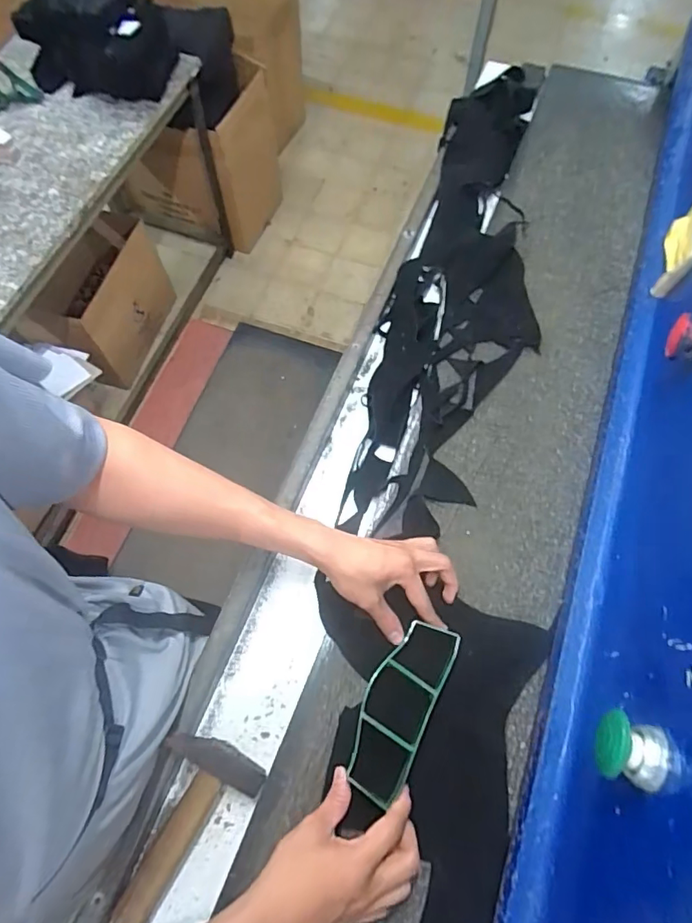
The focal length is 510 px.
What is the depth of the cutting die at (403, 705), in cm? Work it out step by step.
Opposite edges: (432, 625), (362, 796)
Real span ~ 18.1 cm
Span in the image = sqrt((432 - 362)**2 + (796 - 625)**2) = 185 px
Depth = focal length * real span / span in the image = 510 * 18.1 / 185 = 49.9 cm
